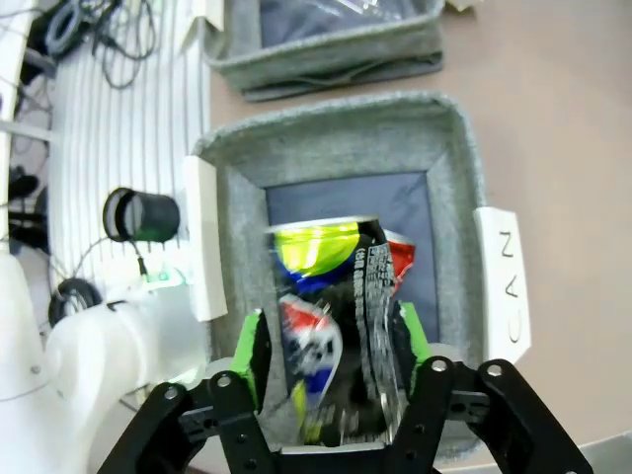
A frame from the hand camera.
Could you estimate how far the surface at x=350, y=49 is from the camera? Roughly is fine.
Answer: 11 in
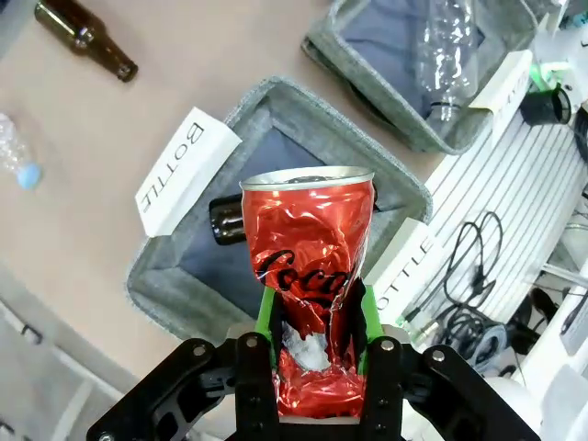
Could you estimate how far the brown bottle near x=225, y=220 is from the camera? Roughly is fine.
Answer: 14 in
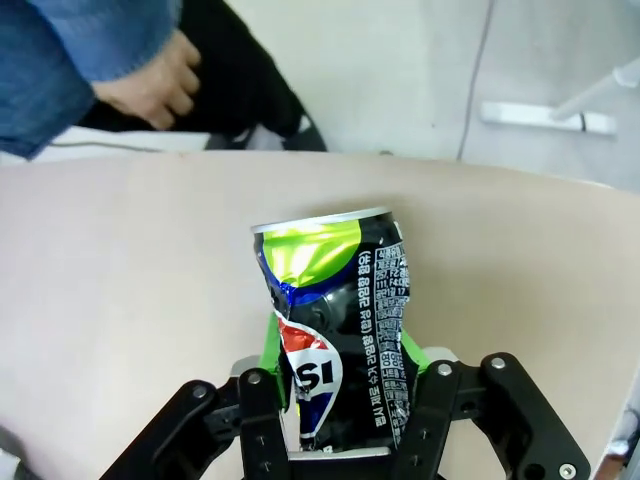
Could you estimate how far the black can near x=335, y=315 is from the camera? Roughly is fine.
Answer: 5 in
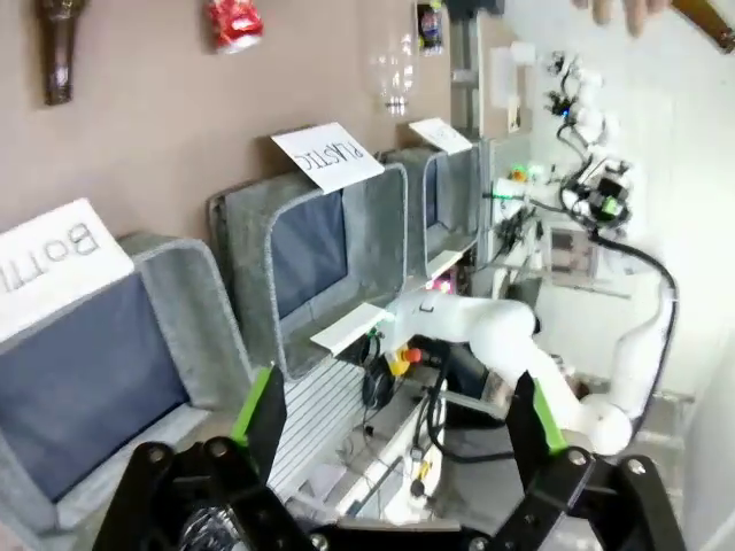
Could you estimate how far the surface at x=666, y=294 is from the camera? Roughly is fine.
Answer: 27 in
